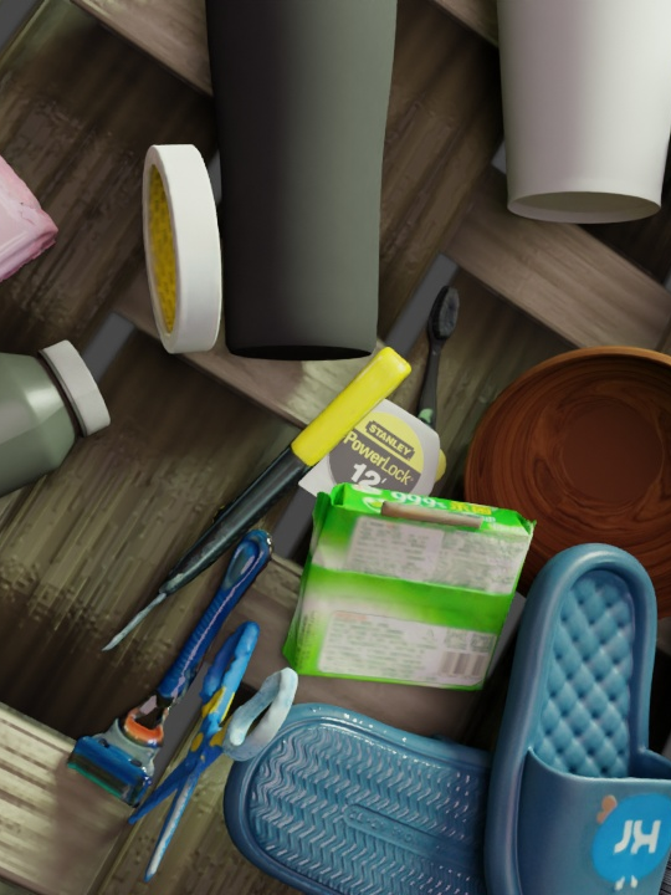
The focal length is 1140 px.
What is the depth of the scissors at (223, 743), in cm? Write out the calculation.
Edge pixels: (255, 624), (144, 880)
Real span across the view ≈ 12.4 cm
Apparent span = √((255 - 144)² + (880 - 624)²) = 279 px
Distance from the camera = focal length × real span / apparent span = 1140 × 12.4 / 279 = 50.7 cm
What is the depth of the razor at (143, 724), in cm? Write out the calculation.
Edge pixels: (264, 531), (100, 786)
Real span across the view ≈ 14.4 cm
Apparent span = √((264 - 100)² + (786 - 531)²) = 303 px
Distance from the camera = focal length × real span / apparent span = 1140 × 14.4 / 303 = 54.2 cm
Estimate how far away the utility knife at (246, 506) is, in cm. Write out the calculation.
Edge pixels: (106, 651), (401, 356)
Real span across the view ≈ 20.0 cm
Apparent span = √((401 - 106)² + (651 - 356)²) = 417 px
Distance from the camera = focal length × real span / apparent span = 1140 × 20.0 / 417 = 54.7 cm
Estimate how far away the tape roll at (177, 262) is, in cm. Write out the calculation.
Edge pixels: (171, 145), (192, 352)
Real span across the view ≈ 9.6 cm
Apparent span = √((192 - 171)² + (352 - 145)²) = 208 px
Distance from the camera = focal length × real span / apparent span = 1140 × 9.6 / 208 = 52.6 cm
